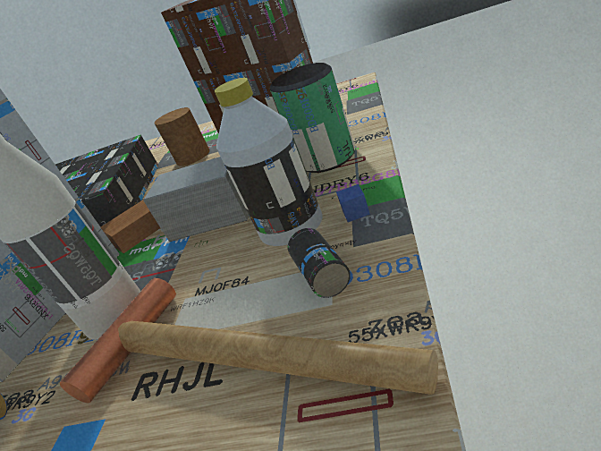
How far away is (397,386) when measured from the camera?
0.850 feet

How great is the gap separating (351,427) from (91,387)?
0.20 metres

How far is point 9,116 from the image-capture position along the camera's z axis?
443 mm

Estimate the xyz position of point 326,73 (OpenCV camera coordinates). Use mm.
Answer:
(29, -165, 491)

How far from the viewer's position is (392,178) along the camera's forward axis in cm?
47.7

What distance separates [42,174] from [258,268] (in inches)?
7.43

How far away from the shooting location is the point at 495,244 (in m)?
1.67

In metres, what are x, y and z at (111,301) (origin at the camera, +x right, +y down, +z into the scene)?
(-0.165, 0.066, 0.408)

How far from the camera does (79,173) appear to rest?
66.4 cm

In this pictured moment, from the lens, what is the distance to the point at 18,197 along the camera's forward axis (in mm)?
348

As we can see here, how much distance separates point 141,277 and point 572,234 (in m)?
1.59

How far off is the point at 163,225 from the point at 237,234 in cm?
8.9

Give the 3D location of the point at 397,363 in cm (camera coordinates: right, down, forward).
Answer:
(5.6, 8.0, 25.8)

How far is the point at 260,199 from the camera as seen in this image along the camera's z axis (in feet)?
1.36

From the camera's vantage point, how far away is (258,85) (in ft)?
1.96

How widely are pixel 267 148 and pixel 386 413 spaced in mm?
232

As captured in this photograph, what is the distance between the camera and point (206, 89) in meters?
0.64

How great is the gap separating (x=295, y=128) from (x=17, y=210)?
281 millimetres
